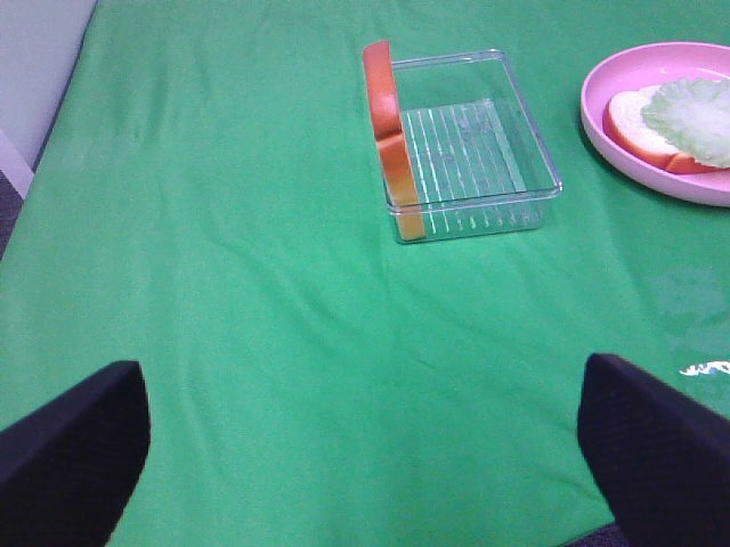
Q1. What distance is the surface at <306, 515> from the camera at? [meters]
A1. Around 0.335 meters.

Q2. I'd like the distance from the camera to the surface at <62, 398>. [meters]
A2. I'd say 0.099 meters.

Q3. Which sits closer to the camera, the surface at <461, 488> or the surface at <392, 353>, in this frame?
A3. The surface at <461, 488> is closer.

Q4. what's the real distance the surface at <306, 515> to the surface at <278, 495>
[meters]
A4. Approximately 0.021 meters.

